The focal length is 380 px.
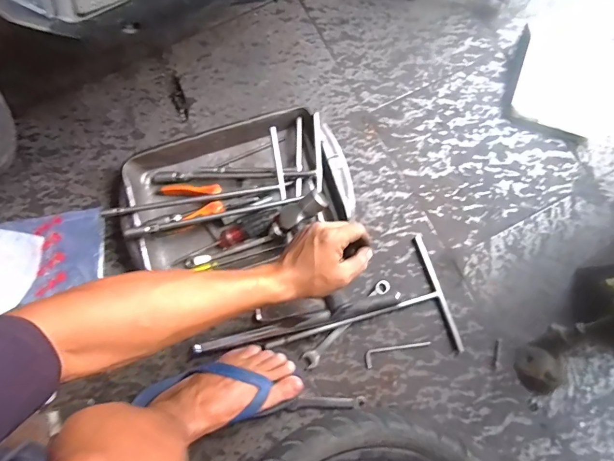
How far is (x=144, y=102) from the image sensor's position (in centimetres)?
69.1

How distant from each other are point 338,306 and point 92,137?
53.8 cm

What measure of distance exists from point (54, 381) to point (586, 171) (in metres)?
0.82

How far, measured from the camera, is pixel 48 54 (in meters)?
0.73

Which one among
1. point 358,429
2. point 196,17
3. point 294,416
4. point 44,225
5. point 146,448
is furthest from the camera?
point 196,17

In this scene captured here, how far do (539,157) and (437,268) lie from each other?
276 mm

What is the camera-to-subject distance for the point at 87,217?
65.1 centimetres

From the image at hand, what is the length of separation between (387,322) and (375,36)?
537 mm

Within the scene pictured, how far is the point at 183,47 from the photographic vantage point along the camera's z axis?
2.349 ft

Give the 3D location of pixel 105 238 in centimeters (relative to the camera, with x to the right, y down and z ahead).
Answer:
(-34.2, 1.4, 63.9)

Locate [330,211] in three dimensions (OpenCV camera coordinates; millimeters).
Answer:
(39, -32, 629)

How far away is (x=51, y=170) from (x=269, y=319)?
47.3 centimetres

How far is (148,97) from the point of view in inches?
27.39

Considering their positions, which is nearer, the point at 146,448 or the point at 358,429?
the point at 146,448

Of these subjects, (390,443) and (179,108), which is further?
(179,108)

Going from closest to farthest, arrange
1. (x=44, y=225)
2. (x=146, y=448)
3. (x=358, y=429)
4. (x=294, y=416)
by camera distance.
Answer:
(x=146, y=448) → (x=358, y=429) → (x=294, y=416) → (x=44, y=225)

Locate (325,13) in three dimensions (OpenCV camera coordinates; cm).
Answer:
(3.6, -42.1, 73.1)

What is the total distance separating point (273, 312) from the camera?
2.023 ft

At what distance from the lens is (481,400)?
1.941 feet

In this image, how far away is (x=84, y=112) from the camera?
2.275 ft

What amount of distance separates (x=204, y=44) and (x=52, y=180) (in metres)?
0.37

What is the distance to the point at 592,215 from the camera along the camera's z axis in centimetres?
65.6
